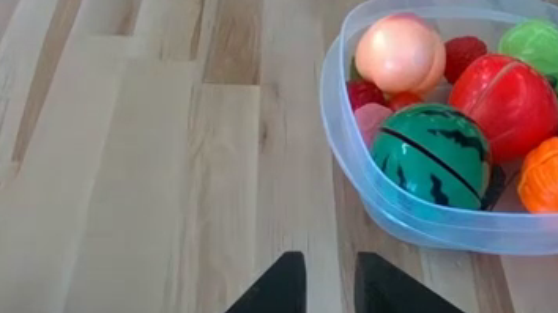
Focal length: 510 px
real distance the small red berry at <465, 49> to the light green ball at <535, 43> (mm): 40
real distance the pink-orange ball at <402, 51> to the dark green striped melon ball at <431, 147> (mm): 75
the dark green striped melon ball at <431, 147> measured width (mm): 57
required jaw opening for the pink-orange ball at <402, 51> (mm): 50
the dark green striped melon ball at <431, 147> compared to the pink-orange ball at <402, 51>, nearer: dark green striped melon ball
